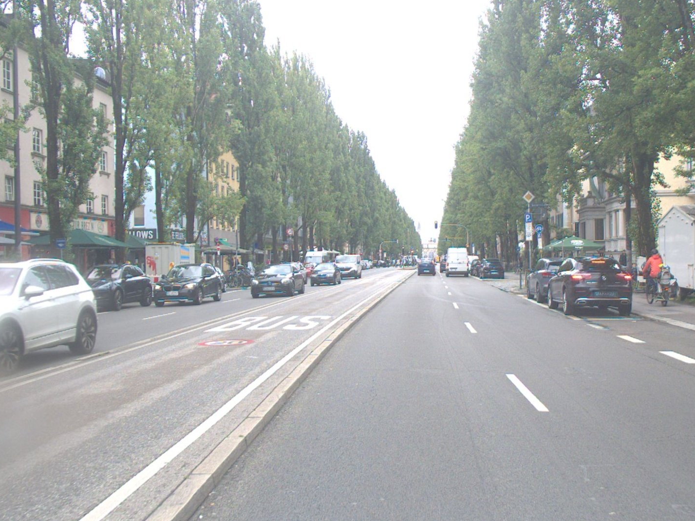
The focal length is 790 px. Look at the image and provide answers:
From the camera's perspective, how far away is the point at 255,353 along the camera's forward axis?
12.3 meters

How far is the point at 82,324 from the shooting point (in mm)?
14080

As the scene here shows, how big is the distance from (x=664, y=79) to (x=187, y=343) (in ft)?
50.3

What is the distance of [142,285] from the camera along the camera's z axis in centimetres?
3115

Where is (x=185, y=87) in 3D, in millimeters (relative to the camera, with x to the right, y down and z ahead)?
(-10161, -10335, 50216)

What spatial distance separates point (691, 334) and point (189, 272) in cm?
2230

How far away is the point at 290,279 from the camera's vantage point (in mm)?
35460

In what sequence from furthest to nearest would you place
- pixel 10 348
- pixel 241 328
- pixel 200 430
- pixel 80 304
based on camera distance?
pixel 241 328
pixel 80 304
pixel 10 348
pixel 200 430

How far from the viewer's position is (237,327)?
1742 cm

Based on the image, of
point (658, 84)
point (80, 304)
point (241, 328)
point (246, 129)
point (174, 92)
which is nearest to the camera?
point (80, 304)

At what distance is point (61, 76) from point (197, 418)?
33.7 metres

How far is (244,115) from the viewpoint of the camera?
69.7 meters

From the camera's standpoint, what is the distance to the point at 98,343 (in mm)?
14649

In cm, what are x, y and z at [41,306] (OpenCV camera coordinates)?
(-480, 68, 1274)

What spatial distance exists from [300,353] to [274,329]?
4270 millimetres

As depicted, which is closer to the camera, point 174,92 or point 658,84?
point 658,84

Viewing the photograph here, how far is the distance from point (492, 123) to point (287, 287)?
1299 inches

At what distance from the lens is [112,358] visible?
40.3 feet

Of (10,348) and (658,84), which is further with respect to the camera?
(658,84)

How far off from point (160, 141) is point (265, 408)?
3703 cm

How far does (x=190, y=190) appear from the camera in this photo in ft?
185

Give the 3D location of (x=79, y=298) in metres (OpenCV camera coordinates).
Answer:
(-4.62, 0.62, 13.97)

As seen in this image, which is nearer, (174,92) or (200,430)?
(200,430)
